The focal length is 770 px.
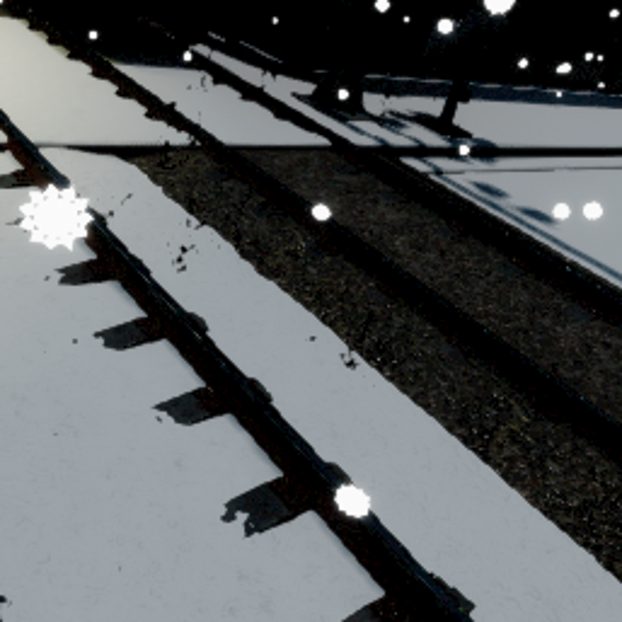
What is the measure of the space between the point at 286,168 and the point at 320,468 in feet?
17.3

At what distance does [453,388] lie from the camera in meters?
6.12

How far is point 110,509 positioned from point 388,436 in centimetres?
193

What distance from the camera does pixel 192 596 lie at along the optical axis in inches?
149

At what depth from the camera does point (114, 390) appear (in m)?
4.78

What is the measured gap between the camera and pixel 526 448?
5758 mm

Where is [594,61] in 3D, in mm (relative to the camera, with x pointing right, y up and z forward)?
(7427, 6673, 20374)

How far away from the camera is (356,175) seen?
9.53 metres

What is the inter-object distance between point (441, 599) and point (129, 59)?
9.54 m

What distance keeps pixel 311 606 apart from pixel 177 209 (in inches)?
172

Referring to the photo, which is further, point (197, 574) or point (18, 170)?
point (18, 170)

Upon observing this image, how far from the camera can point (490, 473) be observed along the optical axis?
17.9 ft

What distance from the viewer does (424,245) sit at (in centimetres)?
825

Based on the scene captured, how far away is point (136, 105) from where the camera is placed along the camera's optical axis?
9.37 m

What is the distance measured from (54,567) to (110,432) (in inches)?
37.4

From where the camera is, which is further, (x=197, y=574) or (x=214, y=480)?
(x=214, y=480)

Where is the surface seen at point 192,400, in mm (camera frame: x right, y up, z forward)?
(-737, -500, 4843)

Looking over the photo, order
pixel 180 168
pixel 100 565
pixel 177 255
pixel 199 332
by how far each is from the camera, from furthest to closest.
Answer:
pixel 180 168 > pixel 177 255 > pixel 199 332 > pixel 100 565

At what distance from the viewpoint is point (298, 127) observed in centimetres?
1043

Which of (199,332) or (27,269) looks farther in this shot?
(27,269)

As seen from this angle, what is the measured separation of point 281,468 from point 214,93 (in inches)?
296

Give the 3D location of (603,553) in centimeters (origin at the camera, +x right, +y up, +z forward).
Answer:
(168, -134, 518)

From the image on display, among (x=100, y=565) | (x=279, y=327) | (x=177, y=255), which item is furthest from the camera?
(x=177, y=255)
